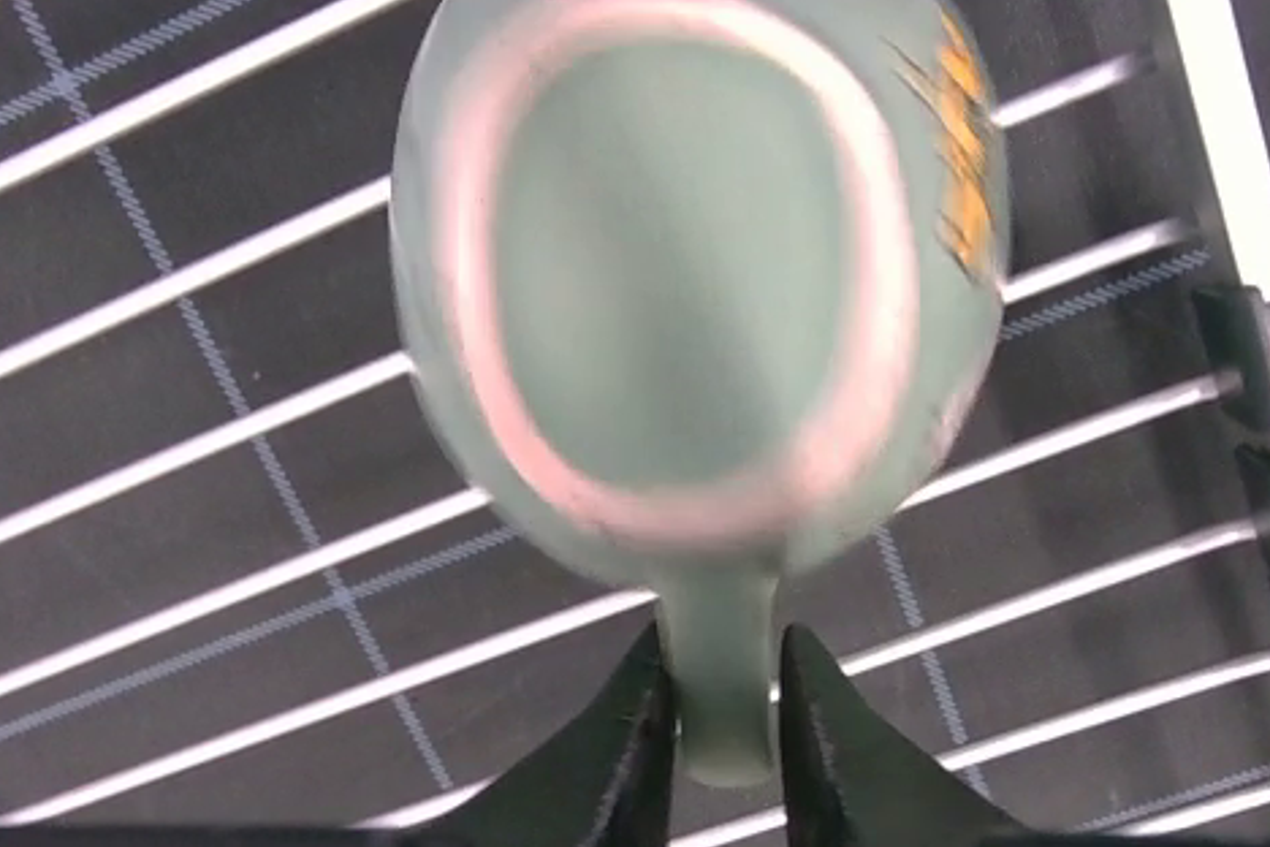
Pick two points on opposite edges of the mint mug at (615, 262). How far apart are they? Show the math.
Physical size ≈ 6.3 cm
Edge pixels: (396, 143), (949, 444)
Size in pixels = √((949 - 396)² + (444 - 143)²) = 630 px
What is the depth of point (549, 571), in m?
0.216
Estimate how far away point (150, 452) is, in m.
0.212
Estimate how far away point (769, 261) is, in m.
0.097
